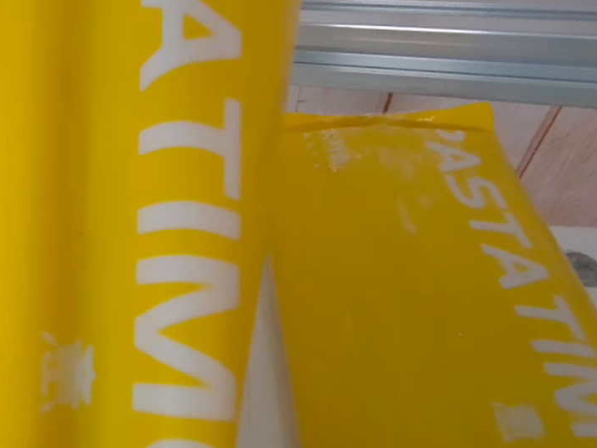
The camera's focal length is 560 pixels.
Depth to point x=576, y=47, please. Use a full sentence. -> The distance between the lens and point x=576, y=47 is 28.4 centimeters.
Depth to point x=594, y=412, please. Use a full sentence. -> The distance between the lens and point x=594, y=412 is 16.5 centimeters.
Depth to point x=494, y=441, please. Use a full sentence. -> The distance between the lens and point x=494, y=441 is 15.6 centimeters.
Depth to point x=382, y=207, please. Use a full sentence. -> The distance between the lens and point x=382, y=207 is 20.3 centimeters.
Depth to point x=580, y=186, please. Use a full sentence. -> The distance between the lens and point x=580, y=186 is 38.3 centimeters.
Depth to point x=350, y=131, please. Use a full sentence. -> The distance between the lens and point x=350, y=131 is 22.8 centimeters.
